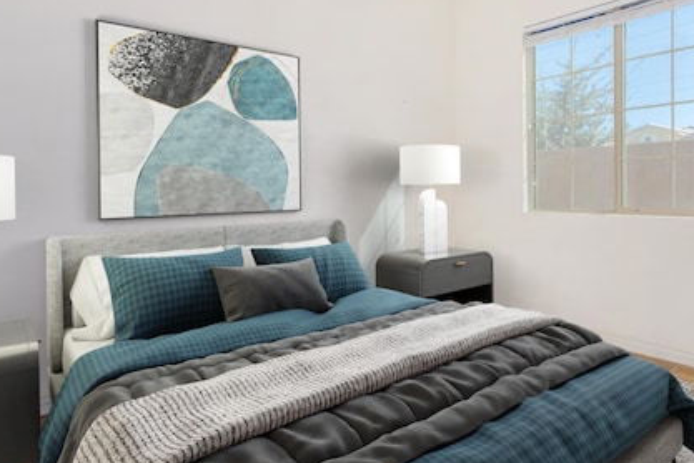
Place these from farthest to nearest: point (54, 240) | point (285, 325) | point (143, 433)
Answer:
point (54, 240) > point (285, 325) > point (143, 433)

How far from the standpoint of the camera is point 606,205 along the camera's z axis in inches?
140

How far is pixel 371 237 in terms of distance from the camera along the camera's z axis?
410 centimetres

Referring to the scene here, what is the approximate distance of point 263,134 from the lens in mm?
3443

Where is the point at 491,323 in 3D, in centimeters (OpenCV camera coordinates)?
(60, 38, 221)

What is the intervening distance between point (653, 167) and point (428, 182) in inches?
58.0

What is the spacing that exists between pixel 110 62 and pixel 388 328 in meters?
2.00

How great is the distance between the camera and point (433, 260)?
370 centimetres

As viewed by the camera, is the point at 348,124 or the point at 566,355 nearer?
the point at 566,355

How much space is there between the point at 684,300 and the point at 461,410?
92.0 inches

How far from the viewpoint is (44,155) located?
278 cm

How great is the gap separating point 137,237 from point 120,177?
1.07ft

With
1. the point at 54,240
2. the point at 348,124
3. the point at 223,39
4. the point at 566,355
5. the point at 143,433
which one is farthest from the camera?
the point at 348,124

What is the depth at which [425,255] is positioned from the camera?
384 centimetres

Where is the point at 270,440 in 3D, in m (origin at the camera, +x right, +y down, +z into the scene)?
(-0.19, 0.52, 1.45)

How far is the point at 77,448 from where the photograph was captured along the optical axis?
164 cm

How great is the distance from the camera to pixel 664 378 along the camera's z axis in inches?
75.6

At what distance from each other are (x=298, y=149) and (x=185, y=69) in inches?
33.6

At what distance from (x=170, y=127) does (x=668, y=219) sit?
118 inches

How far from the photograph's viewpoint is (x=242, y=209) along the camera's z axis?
3392 mm

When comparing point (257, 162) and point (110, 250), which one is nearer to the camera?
point (110, 250)

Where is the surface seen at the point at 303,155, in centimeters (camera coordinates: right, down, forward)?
(-28, -52, 369)

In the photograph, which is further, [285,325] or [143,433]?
[285,325]
